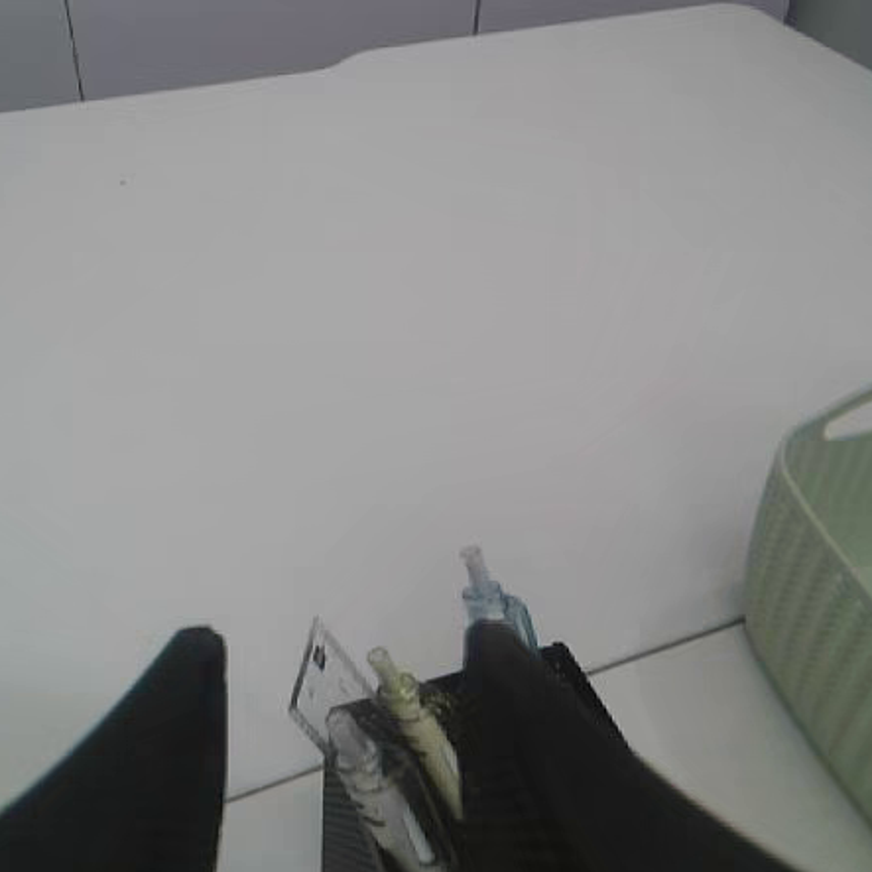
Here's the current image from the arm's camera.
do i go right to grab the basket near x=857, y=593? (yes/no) Yes
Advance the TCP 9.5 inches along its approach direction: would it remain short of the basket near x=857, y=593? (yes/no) No
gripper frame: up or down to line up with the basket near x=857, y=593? Down
